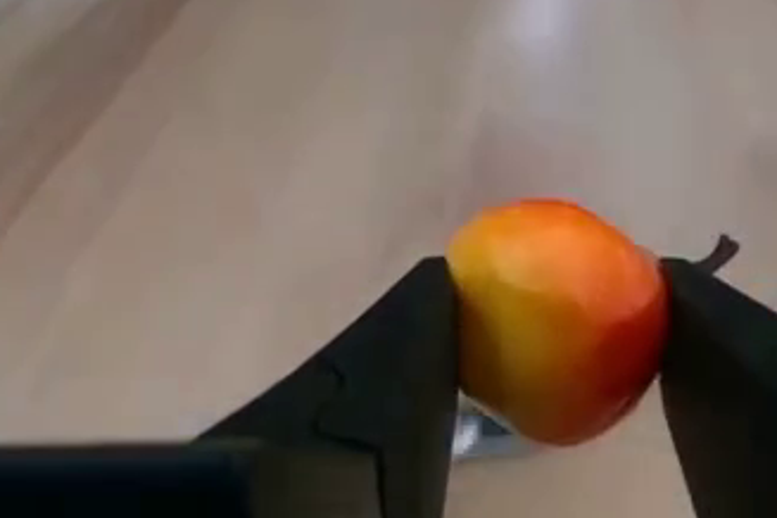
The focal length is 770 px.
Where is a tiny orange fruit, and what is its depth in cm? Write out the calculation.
Position in the image: (552, 321)
Opposite edges: (553, 199), (562, 446)
Apparent size = √((562 - 553)² + (446 - 199)²) = 247 px
True size ≈ 3.0 cm
Distance = focal length × true size / apparent size = 770 × 3.0 / 247 = 9.4 cm
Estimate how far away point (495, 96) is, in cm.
27.0
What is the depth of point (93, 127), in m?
0.22
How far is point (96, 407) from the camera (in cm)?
15.8
